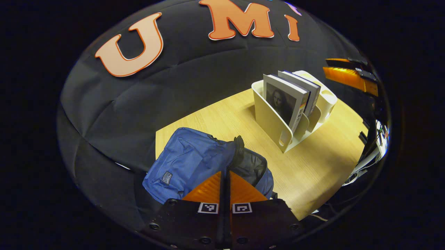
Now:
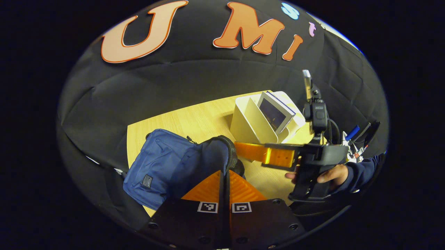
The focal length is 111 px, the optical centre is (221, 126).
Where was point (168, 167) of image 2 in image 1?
[188, 165]
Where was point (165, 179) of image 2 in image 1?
[184, 176]
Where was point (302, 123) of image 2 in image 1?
[334, 100]
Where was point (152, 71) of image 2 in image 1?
[163, 76]
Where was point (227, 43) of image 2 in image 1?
[224, 35]
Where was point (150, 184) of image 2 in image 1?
[169, 180]
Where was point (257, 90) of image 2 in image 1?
hidden
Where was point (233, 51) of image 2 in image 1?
[234, 40]
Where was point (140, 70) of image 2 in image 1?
[151, 77]
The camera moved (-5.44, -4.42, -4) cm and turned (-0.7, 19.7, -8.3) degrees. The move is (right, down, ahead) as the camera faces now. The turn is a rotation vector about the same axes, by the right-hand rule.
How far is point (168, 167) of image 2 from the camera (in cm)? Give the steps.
Match in image 1: (188, 165)
Lens distortion: too large to triangulate
Estimated depth ≈ 31.2 cm
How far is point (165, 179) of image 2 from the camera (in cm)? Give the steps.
Match in image 1: (184, 176)
Lens distortion: too large to triangulate
Estimated depth ≈ 28.5 cm
